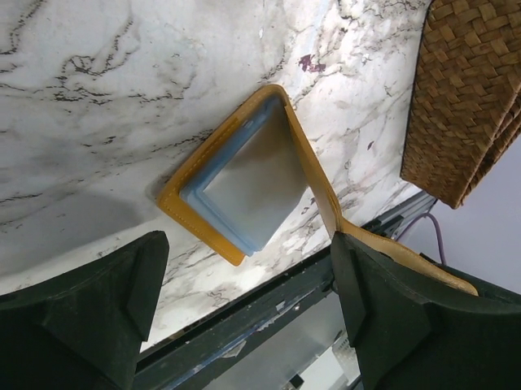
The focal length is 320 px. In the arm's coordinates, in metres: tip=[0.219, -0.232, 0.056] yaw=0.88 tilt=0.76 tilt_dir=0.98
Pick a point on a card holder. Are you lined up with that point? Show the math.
Card holder: at (171, 202)
Where the gripper would land, going straight down: (205, 200)
Offset right in the picture ≈ -0.015 m
Offset up in the picture ≈ 0.004 m
Picture right, in the arm's axes = (cos(yaw), sin(yaw)) = (cos(0.88), sin(0.88)) = (0.637, 0.771)
Picture up, in the arm's axes = (-sin(yaw), cos(yaw)) = (-0.771, 0.637)
Move = offset right × picture right + offset up × picture up = -0.015 × (0.637, 0.771) + 0.004 × (-0.771, 0.637) = (-0.013, -0.009) m
Target = tip + move = (0.219, -0.232) + (-0.013, -0.009) = (0.206, -0.241) m
Length of the move = √((-0.013)² + (-0.009)²) = 0.016 m
Lined up (within 0.02 m)? 0.016 < 0.02, so yes
